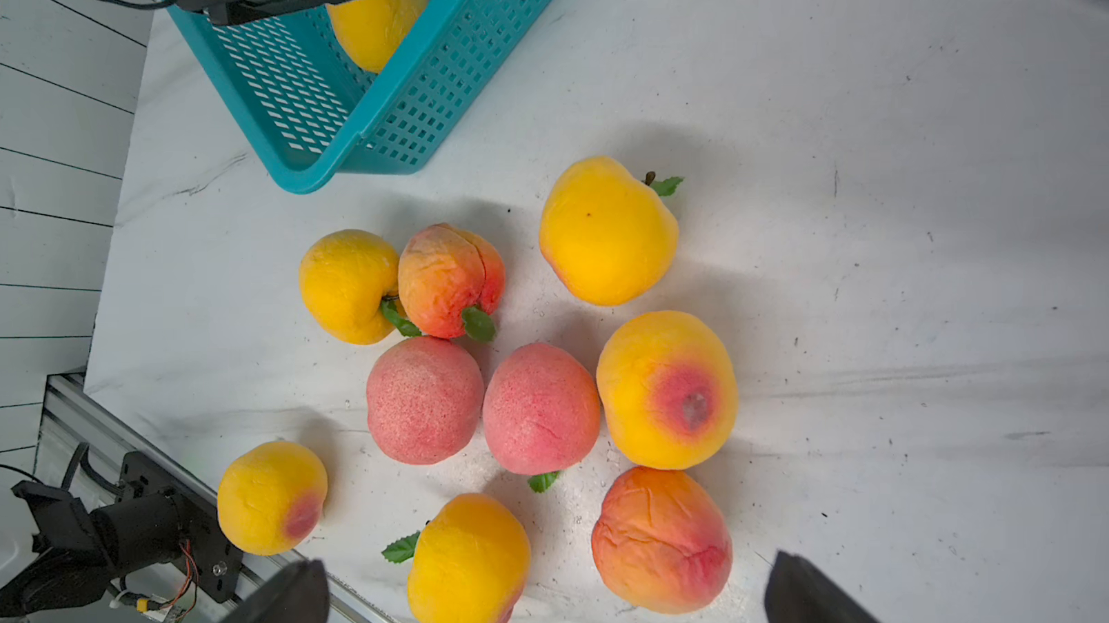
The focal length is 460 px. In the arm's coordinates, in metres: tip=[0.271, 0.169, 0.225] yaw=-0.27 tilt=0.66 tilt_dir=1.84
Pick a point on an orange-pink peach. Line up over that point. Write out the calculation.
Orange-pink peach: pixel (661, 540)
Where the gripper would land: (655, 460)
Gap right in the image ≈ 0.002 m
Gap up in the image ≈ -0.036 m
Image right, in the arm's axes = (cos(yaw), sin(yaw)) = (cos(-0.27), sin(-0.27)) = (0.964, -0.267)
Image up, in the arm's axes = (-sin(yaw), cos(yaw)) = (0.267, 0.964)
Move = gap right * image right + gap up * image up = 0.002 * (0.964, -0.267) + (-0.036) * (0.267, 0.964) = (-0.008, -0.035) m
New position = tip + move = (0.271, 0.169) + (-0.008, -0.035) = (0.263, 0.134) m
Length of the move = sqrt((-0.008)^2 + (-0.035)^2) = 0.036 m
Lined up to begin with (within 0.02 m)? 0.036 >= 0.02, so no
